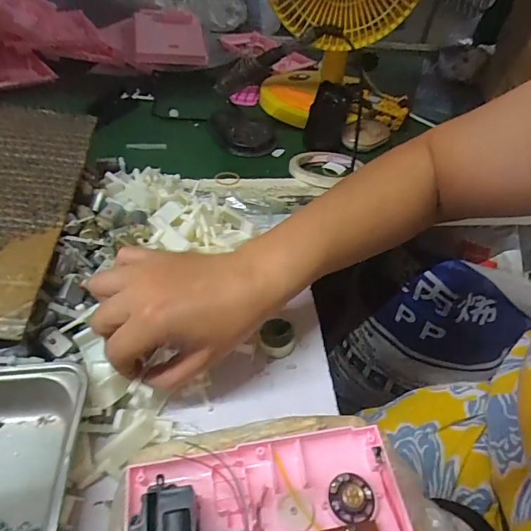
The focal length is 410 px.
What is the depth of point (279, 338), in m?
0.349
